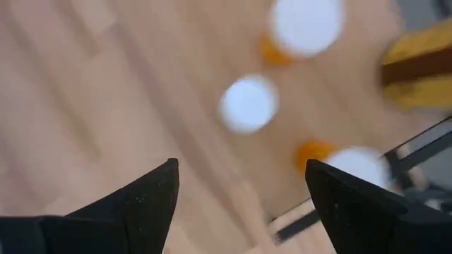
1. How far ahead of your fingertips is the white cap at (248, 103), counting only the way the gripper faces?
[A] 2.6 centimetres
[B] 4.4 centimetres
B
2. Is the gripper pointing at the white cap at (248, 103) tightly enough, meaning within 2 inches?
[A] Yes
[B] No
A
